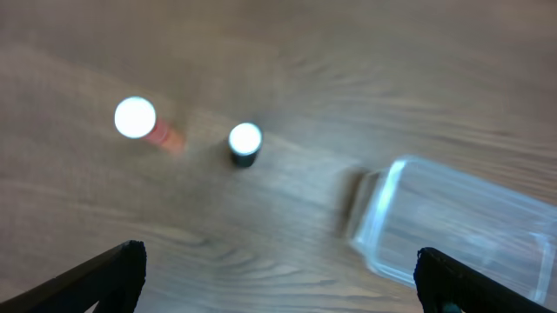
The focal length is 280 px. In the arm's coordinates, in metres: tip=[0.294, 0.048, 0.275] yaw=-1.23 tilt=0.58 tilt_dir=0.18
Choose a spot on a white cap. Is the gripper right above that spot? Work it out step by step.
White cap: pixel (134, 114)
Going straight down, the gripper lands at: (255, 206)
Gap right in the picture: about -0.109 m
Gap up in the picture: about 0.087 m
Picture right, in the arm's axes = (cos(yaw), sin(yaw)) = (cos(-1.23), sin(-1.23)) = (0.334, -0.942)
Picture up, in the arm's axes = (-sin(yaw), cos(yaw)) = (0.942, 0.334)
Move = gap right * picture right + gap up * picture up = -0.109 * (0.334, -0.942) + 0.087 * (0.942, 0.334) = (0.046, 0.132) m
New position = tip + move = (0.294, 0.048) + (0.046, 0.132) = (0.340, 0.180) m
Distance to move = sqrt(0.046^2 + 0.132^2) = 0.140 m
Lined up (within 0.02 m)? 0.140 >= 0.02, so no
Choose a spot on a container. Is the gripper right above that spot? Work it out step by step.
Container: pixel (426, 205)
Going straight down, the gripper lands at: (255, 206)
Gap right in the picture: about 0.245 m
Gap up in the picture: about 0.001 m
Picture right, in the arm's axes = (cos(yaw), sin(yaw)) = (cos(-1.23), sin(-1.23)) = (0.334, -0.942)
Picture up, in the arm's axes = (-sin(yaw), cos(yaw)) = (0.942, 0.334)
Move = gap right * picture right + gap up * picture up = 0.245 * (0.334, -0.942) + 0.001 * (0.942, 0.334) = (0.083, -0.230) m
New position = tip + move = (0.294, 0.048) + (0.083, -0.230) = (0.377, -0.182) m
Distance to move = sqrt(0.083^2 + (-0.230)^2) = 0.245 m
Lined up (within 0.02 m)? 0.245 >= 0.02, so no
